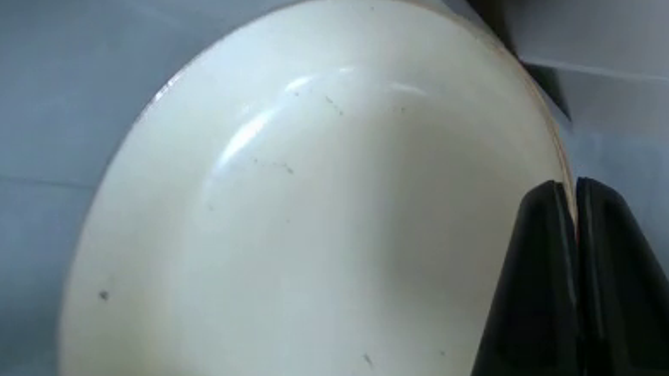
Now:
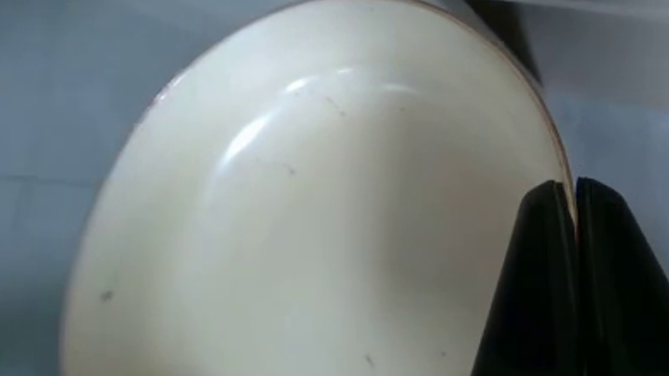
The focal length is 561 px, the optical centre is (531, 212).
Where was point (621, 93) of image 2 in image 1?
[637, 130]
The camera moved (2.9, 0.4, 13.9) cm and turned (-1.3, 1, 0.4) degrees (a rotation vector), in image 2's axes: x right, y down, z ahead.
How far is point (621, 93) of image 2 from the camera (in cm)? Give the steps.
In image 1: (637, 130)
Lens distortion: small
Corrected for the turn = (637, 130) rotated by (1.3, -1, -0.4) degrees = (627, 117)
Disparity in y = 117 - 93 = 24 px
Pixels from centre = 117 - 212 = -95 px
Depth = (focal length · move down - pixels from centre · move ahead) / disparity = (561 · 0.4 - (-95) · 13.9) / 24 = (224.4 - (-1320.5)) / 24 = 1544.9 / 24 = 64.4 cm
